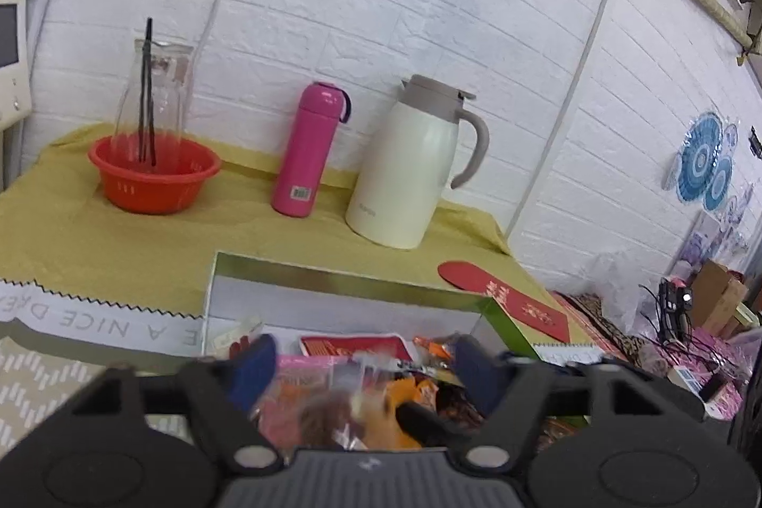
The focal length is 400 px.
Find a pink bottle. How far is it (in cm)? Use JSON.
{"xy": [321, 111], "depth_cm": 53.0}
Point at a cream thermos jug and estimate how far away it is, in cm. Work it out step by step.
Location: (409, 156)
Opposite edges: (380, 243), (457, 89)
Size in pixels = √((457 − 380)² + (243 − 89)²) = 172 px
Real size ≈ 26.1 cm
Distance from the camera = focal length × real size / size in pixels = 400 × 26.1 / 172 = 60.7 cm
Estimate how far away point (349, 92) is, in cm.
60.0
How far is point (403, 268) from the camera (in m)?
0.568
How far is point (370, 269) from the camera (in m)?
0.531
